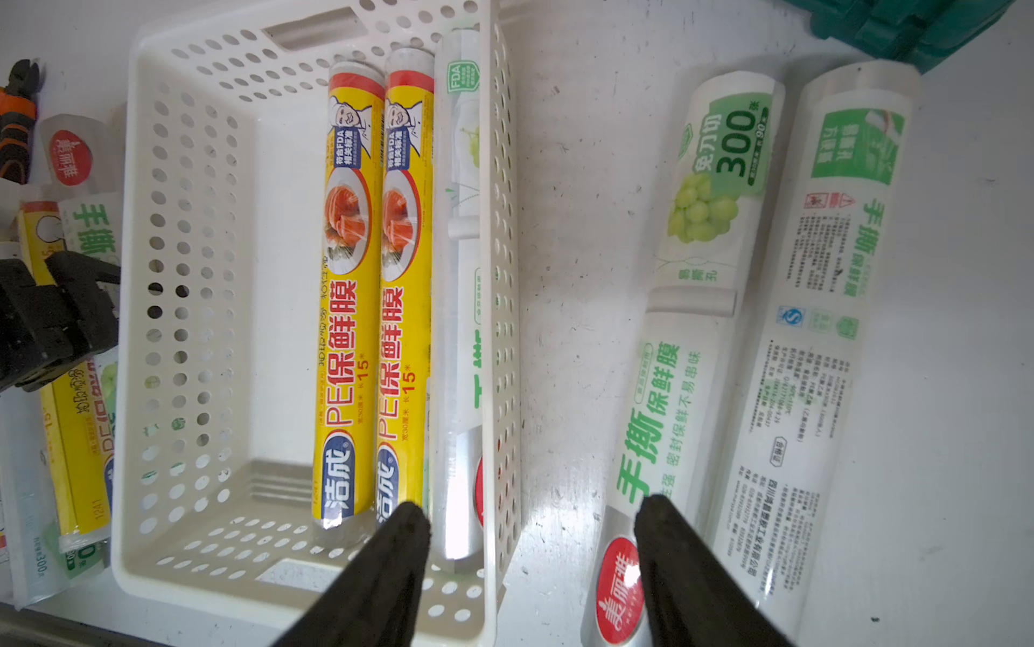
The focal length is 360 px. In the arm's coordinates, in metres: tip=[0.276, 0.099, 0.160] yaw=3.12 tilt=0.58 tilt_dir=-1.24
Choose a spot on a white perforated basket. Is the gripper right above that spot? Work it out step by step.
White perforated basket: at (184, 281)
Where the gripper would land: (572, 419)
Gap right in the image ~ -0.278 m
Gap up in the image ~ 0.089 m
Image right, in the arm's axes = (cos(yaw), sin(yaw)) = (cos(3.12), sin(3.12)) = (-1.000, 0.022)
Image up, in the arm's axes = (-sin(yaw), cos(yaw)) = (-0.022, -1.000)
Move = gap right * image right + gap up * image up = -0.278 * (-1.000, 0.022) + 0.089 * (-0.022, -1.000) = (0.276, -0.095) m
New position = tip + move = (0.276, 0.099) + (0.276, -0.095) = (0.552, 0.004) m
Length of the move = sqrt(0.276**2 + (-0.095)**2) = 0.292 m
Lined up (within 0.02 m)? 0.292 >= 0.02, so no
